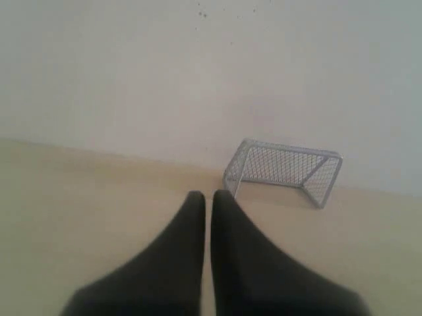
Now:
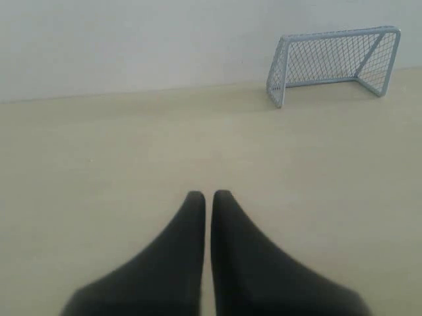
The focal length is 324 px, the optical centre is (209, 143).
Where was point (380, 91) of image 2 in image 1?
[320, 203]
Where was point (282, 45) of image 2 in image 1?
[244, 146]
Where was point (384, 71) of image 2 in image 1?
[326, 187]
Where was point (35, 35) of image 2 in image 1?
[17, 80]
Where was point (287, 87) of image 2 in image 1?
[242, 181]
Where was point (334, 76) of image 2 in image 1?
[284, 180]
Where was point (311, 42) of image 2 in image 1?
[269, 150]
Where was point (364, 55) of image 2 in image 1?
[311, 169]
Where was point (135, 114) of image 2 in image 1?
[93, 176]
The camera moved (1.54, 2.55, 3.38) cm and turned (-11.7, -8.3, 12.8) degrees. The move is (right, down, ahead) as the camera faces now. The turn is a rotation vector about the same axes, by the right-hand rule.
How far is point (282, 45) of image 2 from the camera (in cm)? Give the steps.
Match in image 1: (244, 146)
Lens distortion: small
Without the rotation = (244, 146) rotated by (11.7, 8.3, -12.8) degrees = (286, 65)
Shift in y = 65 − 45 = 20 px
Pixels from centre = 65 − 143 = -78 px
Depth = (focal length × move down − pixels from centre × move ahead) ÷ shift = (324 × 2.55 − (-78) × 3.38) ÷ 20 = (826.2 − (-263.64)) ÷ 20 = 1089.84 ÷ 20 = 54.5 cm
